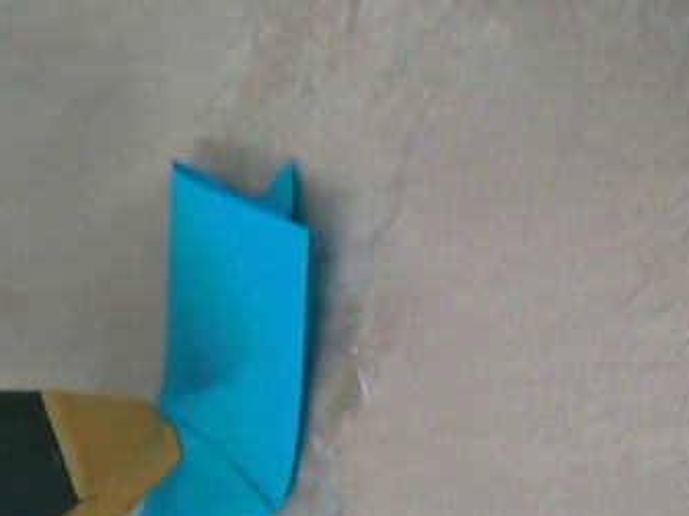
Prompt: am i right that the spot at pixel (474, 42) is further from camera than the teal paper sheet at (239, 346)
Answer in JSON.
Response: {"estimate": false}

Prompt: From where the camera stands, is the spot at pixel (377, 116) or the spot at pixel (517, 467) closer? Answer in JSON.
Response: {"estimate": "spot at pixel (517, 467)"}

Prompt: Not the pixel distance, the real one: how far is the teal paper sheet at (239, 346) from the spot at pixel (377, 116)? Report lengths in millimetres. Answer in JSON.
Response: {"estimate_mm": 95}

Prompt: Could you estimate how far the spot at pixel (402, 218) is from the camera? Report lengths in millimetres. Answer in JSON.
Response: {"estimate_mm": 240}

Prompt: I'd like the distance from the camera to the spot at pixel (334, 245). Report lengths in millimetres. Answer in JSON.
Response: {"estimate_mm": 264}

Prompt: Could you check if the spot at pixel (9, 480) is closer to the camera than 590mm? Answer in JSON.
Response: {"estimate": true}

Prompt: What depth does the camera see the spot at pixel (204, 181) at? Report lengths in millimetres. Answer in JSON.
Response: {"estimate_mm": 293}

